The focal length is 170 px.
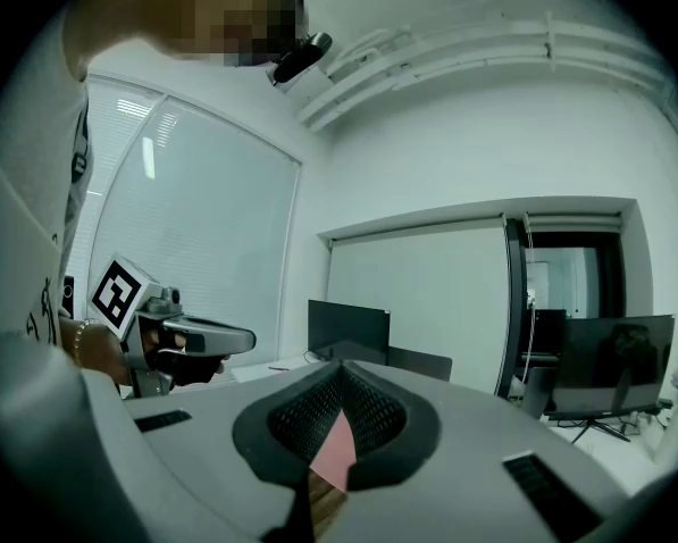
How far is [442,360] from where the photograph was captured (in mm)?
688

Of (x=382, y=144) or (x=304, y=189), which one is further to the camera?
(x=304, y=189)

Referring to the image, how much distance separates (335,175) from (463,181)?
43.01 inches

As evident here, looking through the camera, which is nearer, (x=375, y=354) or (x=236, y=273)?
(x=375, y=354)

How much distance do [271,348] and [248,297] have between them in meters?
0.438

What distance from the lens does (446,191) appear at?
847 mm

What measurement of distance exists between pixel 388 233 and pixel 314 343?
0.961 metres

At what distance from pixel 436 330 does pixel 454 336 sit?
0.115 metres

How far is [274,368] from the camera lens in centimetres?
102.1

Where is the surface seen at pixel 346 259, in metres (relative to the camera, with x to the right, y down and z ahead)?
(0.067, -0.101, 1.442)

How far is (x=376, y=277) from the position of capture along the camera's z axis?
4.058 ft

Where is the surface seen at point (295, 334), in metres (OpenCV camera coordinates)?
(-0.356, 0.520, 1.342)

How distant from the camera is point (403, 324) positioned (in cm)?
106.1

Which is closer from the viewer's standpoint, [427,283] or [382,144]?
[427,283]

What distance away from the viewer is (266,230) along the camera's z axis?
119.8 centimetres

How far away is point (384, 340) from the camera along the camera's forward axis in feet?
2.491

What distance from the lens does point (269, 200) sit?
47.64 inches
